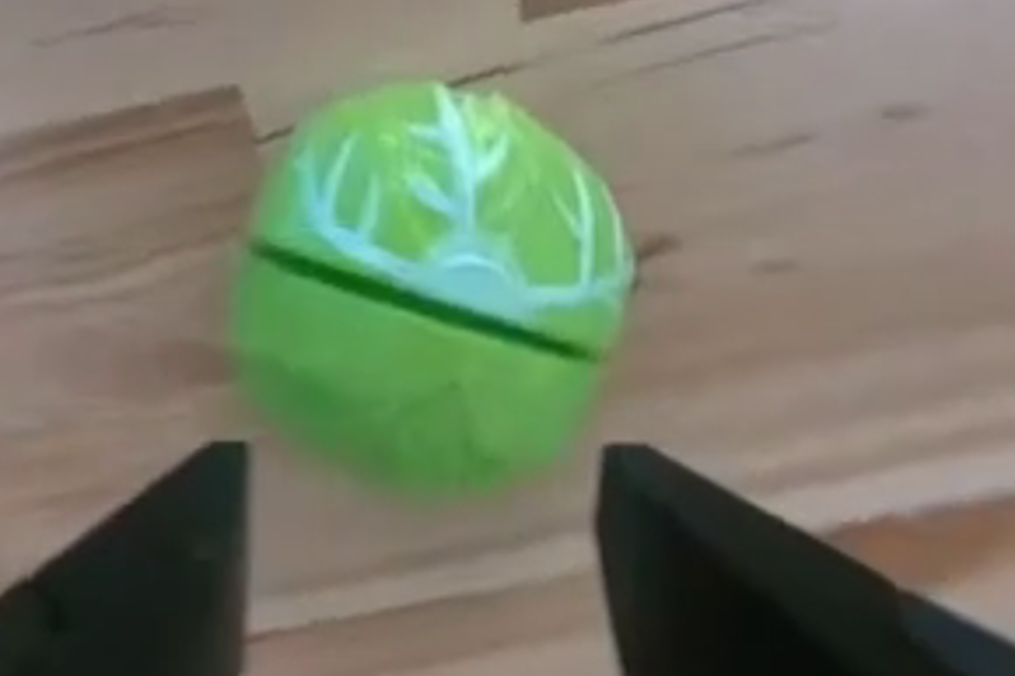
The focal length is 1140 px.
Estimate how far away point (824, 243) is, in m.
0.170
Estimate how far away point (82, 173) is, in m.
0.164
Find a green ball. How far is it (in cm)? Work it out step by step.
Position in the image: (435, 292)
Edge pixels: (376, 481), (486, 93)
Apparent size = √((486 − 376)² + (481 − 93)²) = 403 px
Physical size ≈ 4.8 cm
Distance = focal length × physical size ÷ apparent size = 1140 × 4.8 ÷ 403 = 13.6 cm
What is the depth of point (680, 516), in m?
0.087
